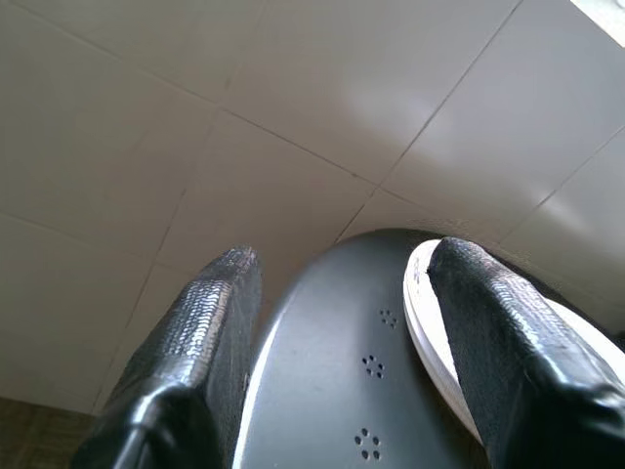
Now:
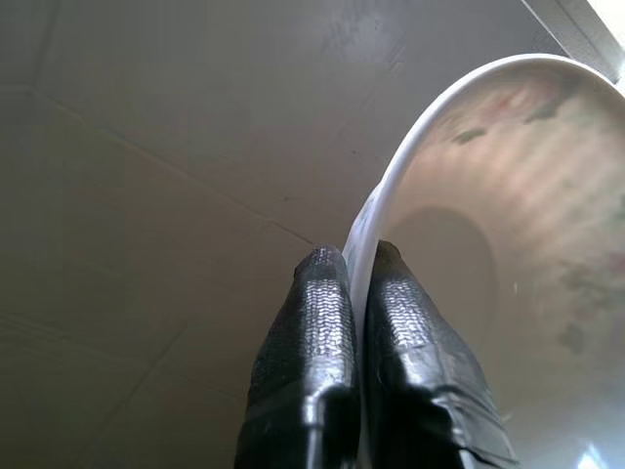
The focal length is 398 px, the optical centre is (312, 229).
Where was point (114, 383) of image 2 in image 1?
[117, 298]
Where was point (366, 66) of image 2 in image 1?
out of view
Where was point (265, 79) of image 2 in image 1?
out of view
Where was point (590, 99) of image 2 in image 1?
out of view
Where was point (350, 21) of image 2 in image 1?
out of view
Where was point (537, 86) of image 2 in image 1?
out of view
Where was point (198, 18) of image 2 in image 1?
out of view
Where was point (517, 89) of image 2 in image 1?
out of view
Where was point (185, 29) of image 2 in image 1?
out of view
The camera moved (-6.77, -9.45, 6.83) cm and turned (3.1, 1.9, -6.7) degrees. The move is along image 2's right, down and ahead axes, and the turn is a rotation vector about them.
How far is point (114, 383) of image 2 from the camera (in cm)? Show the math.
In image 1: (117, 298)
Lens distortion: small
Without the rotation = (117, 298) rotated by (-3.1, -1.9, 6.7) degrees = (90, 297)
Disparity in y = 297 - 383 = -86 px
Pixels from centre = 297 - 229 = 68 px
Depth = (focal length * move down - pixels from centre * move ahead) / disparity = (398 * (-9.45) - 68 * 6.83) / (-86) = (-3761.1 - 464.44) / (-86) = -4225.54 / (-86) = 49.1 cm
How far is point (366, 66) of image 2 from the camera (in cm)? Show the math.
In image 1: out of view, so can't triangulate
Depth ≈ 27.7 cm
